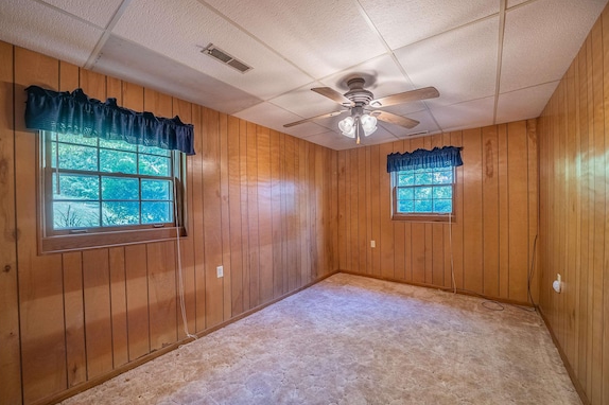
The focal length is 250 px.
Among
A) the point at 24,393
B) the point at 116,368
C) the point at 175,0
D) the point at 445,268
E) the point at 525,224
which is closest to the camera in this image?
the point at 175,0

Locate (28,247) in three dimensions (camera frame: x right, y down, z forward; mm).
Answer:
(-1848, 305, 1778)

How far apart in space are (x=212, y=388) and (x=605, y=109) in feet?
10.1

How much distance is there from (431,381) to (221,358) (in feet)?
5.76

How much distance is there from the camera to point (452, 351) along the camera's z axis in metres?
2.22

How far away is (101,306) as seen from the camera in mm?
2062

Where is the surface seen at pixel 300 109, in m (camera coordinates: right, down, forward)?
(-0.03, -1.03, 2.85)

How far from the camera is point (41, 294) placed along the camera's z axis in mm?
1816

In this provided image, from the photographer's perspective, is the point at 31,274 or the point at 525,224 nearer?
the point at 31,274

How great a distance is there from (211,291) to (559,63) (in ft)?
12.1

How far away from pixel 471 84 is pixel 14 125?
11.3 ft

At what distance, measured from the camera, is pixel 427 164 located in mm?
3760

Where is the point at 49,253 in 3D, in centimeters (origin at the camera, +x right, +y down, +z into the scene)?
(-179, 36, 185)

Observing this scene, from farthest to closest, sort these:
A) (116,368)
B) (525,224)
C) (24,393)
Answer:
1. (525,224)
2. (116,368)
3. (24,393)

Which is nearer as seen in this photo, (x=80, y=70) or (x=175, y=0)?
(x=175, y=0)

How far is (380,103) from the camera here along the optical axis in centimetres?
202

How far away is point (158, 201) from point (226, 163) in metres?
0.82

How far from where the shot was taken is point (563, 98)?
2009 millimetres

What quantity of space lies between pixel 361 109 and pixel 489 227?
2.64m

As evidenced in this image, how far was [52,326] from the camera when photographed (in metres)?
1.84

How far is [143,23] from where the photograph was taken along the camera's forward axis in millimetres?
1511

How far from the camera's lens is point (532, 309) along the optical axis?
2993 mm
